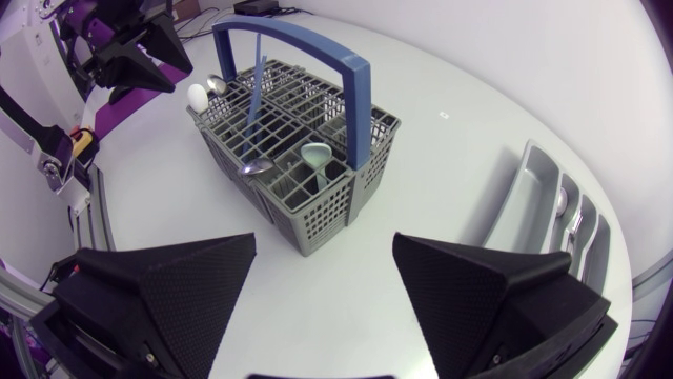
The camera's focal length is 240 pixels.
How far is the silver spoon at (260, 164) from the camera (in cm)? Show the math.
Actual size: about 2.7 cm
Edge pixels: (241, 173), (271, 160)
Size in pixels = sqrt((271 - 241)^2 + (173 - 160)^2) = 33 px
Distance from the camera = focal length * actual size / size in pixels = 240 * 2.7 / 33 = 19.6 cm
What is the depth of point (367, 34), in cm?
67.1
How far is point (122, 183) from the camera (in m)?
0.34
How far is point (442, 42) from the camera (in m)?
0.55
